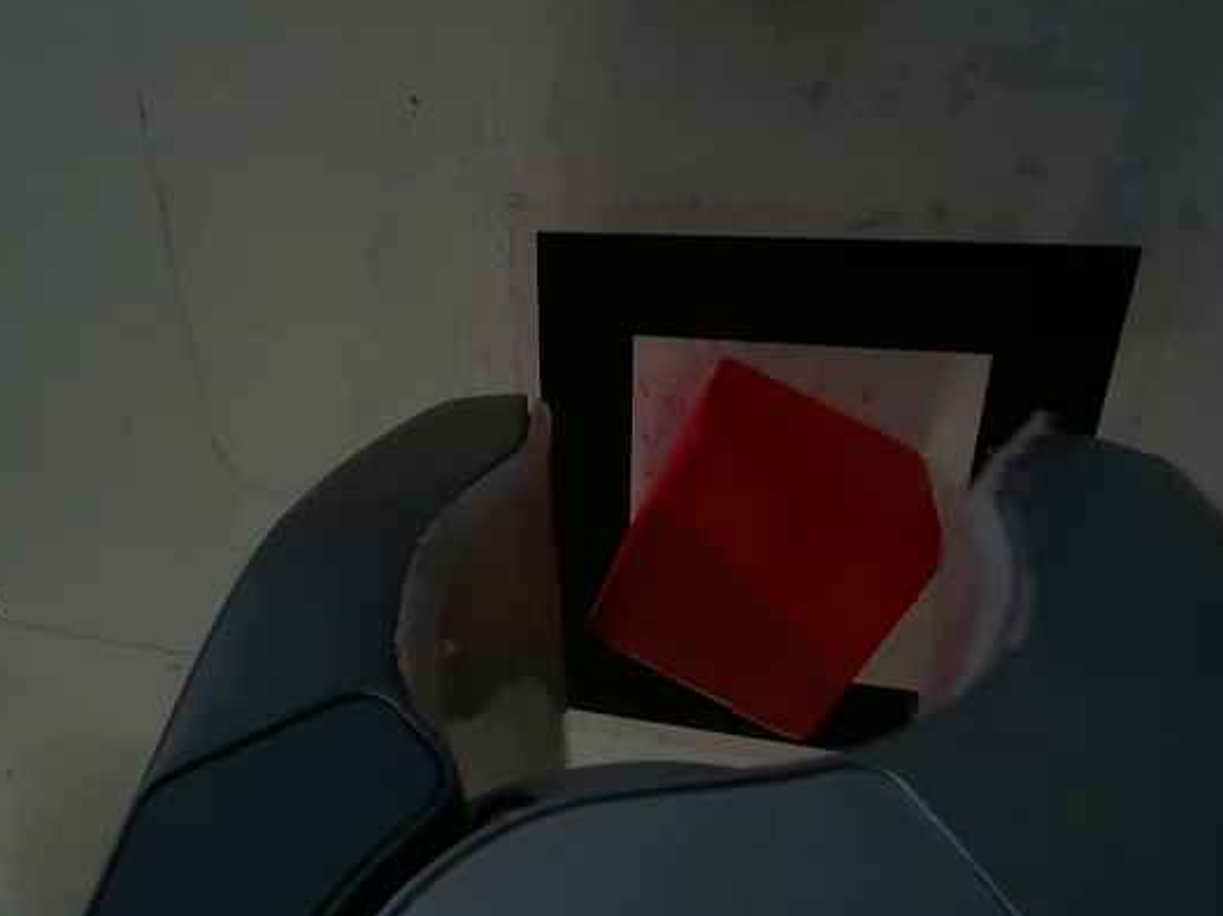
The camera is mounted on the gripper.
narrower than 1 inch, the red cube at (782, 547)? -> No.
